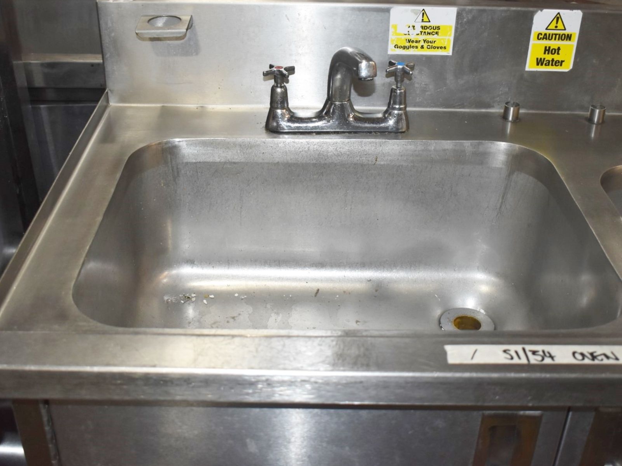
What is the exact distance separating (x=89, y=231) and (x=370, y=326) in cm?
51

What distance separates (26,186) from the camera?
61.7 inches

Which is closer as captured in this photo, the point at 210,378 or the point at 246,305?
the point at 210,378

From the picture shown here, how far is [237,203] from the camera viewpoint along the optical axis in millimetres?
1175

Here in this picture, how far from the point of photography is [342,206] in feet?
3.90

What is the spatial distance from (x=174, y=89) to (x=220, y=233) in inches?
10.7

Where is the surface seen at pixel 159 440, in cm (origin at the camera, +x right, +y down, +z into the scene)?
(-17, 24, 75)

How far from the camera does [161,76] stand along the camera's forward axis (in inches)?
46.2

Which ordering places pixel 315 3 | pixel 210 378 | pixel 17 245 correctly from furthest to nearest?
pixel 17 245 > pixel 315 3 > pixel 210 378

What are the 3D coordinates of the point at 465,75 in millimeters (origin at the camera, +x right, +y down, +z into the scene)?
(278, -282, 1179)

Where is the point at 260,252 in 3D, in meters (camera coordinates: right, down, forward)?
(-0.09, 0.04, 1.22)

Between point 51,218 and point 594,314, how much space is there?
0.72 metres

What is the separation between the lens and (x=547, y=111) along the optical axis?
1211 mm

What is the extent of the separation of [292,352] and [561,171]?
1.93 feet

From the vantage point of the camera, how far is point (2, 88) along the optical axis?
1444 mm

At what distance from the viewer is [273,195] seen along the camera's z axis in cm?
117

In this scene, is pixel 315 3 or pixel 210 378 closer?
pixel 210 378

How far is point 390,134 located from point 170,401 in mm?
635

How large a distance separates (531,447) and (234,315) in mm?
551

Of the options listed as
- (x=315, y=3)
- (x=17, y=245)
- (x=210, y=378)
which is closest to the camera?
(x=210, y=378)

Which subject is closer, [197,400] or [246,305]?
[197,400]

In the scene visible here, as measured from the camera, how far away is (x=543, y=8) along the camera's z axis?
1119mm

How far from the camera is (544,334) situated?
704 mm
